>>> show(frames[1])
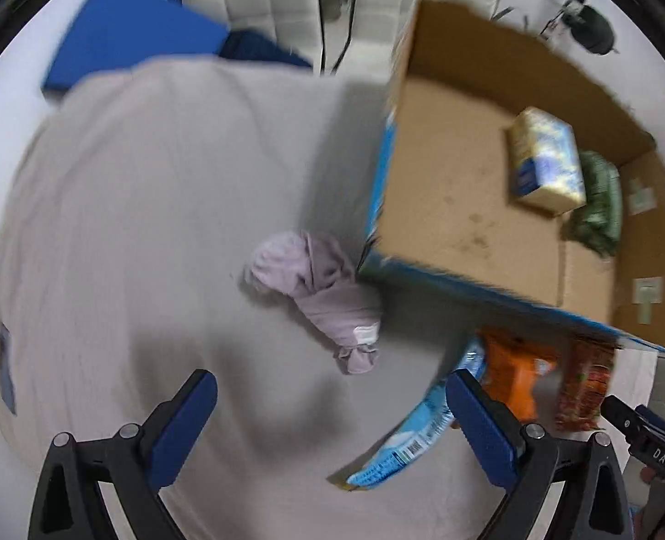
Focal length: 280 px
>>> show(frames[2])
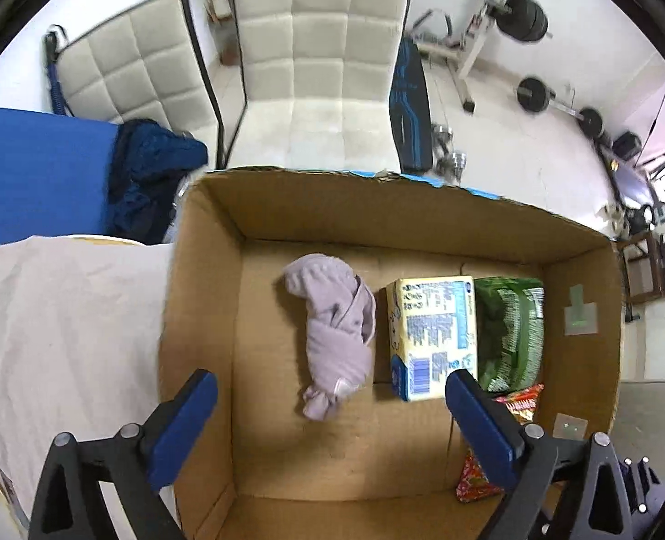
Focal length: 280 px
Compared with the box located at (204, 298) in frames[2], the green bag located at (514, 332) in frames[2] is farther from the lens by 0.027 m.
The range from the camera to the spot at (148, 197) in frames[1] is 0.207 m.
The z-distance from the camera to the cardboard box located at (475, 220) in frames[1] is 0.204 m.
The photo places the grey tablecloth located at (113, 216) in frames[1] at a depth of 0.204 m.
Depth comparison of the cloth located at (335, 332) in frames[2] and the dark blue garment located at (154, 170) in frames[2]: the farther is the dark blue garment.
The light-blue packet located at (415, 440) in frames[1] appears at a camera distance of 0.166 m.
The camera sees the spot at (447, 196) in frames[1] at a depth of 0.207 m.
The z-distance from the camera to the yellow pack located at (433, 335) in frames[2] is 0.183 m.
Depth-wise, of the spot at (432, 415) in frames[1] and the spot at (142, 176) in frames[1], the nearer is the spot at (432, 415) in frames[1].
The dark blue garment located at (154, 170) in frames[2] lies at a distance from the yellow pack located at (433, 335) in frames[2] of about 0.611 m.
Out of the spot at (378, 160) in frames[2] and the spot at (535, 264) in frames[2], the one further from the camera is the spot at (378, 160) in frames[2].
